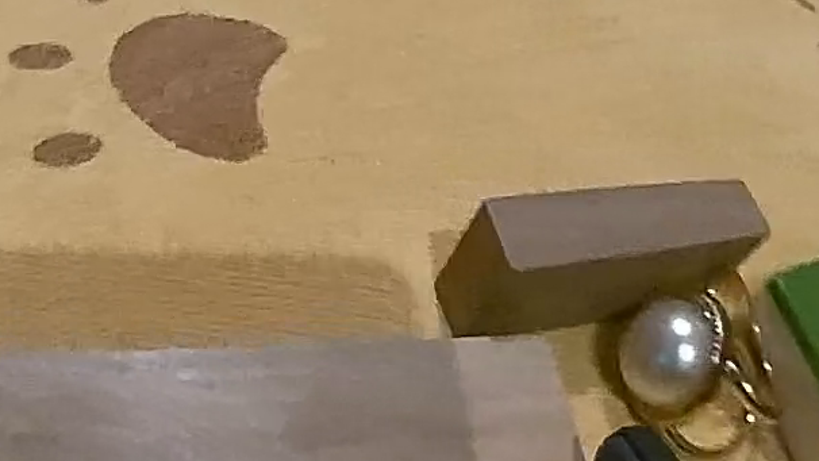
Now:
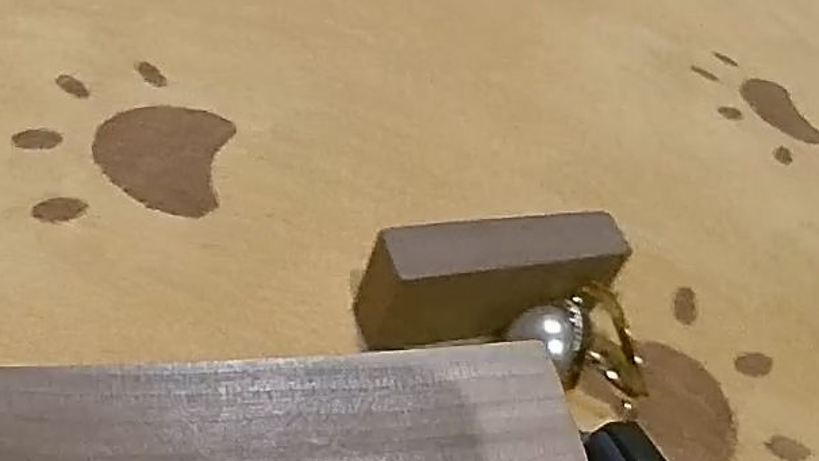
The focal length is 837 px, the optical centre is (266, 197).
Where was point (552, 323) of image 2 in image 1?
[681, 323]
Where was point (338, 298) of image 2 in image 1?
[414, 272]
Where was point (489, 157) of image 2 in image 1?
[581, 90]
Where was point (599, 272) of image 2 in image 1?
[732, 256]
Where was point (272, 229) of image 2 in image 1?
[330, 177]
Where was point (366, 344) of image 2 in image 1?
[448, 332]
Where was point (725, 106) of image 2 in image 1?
out of view
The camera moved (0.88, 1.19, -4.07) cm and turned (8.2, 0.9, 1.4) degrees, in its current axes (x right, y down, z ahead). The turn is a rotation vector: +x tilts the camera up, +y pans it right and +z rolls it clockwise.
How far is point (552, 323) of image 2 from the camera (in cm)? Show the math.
Same point in image 1: (681, 323)
Lens distortion: too large to triangulate
Depth by eye ~ 16.7 cm
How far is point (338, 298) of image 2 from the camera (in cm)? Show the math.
Same point in image 1: (414, 272)
Lens distortion: small
Corrected for the turn = (414, 272) rotated by (-8.2, -0.9, -1.4) degrees = (407, 391)
Parallax in y = 391 - 298 = 93 px
Pixels from centre = 391 - 197 = 194 px
Depth = (focal length * move down - pixels from centre * move ahead) / parallax = (837 * 1.19 - 194 * (-4.07)) / 93 = (996.03 - (-789.58)) / 93 = 1785.61 / 93 = 19.2 cm
